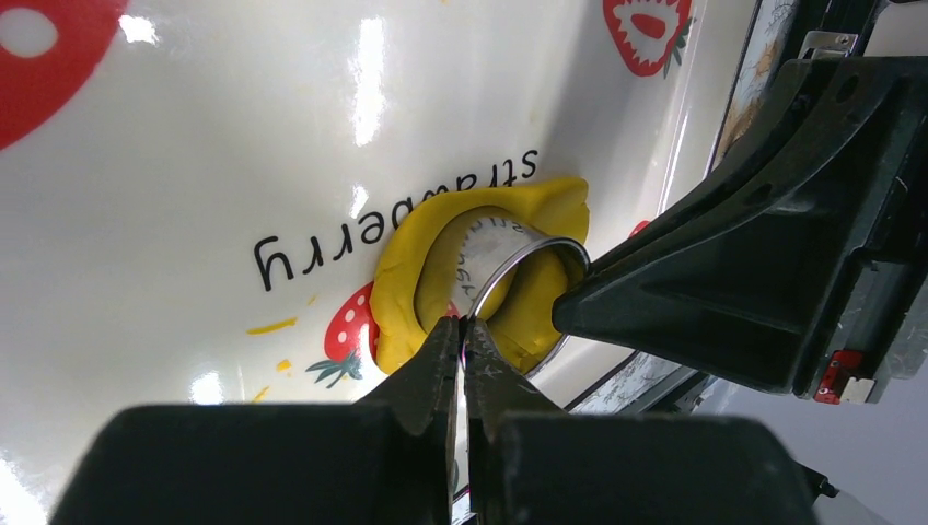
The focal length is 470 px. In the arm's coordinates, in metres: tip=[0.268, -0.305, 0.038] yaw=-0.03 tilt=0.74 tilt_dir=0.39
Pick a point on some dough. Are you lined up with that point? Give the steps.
Dough: at (404, 301)
Spot straight below the gripper: (427, 300)
Offset right in the picture ≈ -0.007 m
Offset up in the picture ≈ 0.001 m
Picture right, in the arm's axes = (cos(yaw), sin(yaw)) = (cos(-0.03), sin(-0.03)) = (1.000, -0.030)
Picture up, in the arm's axes = (-sin(yaw), cos(yaw)) = (0.030, 1.000)
Move = offset right × picture right + offset up × picture up = -0.007 × (1.000, -0.030) + 0.001 × (0.030, 1.000) = (-0.007, 0.001) m
Target = tip + move = (0.268, -0.305) + (-0.007, 0.001) = (0.261, -0.304) m
Length of the move = √((-0.007)² + 0.001²) = 0.007 m
Lined up (within 0.02 m)? 0.007 < 0.02, so yes
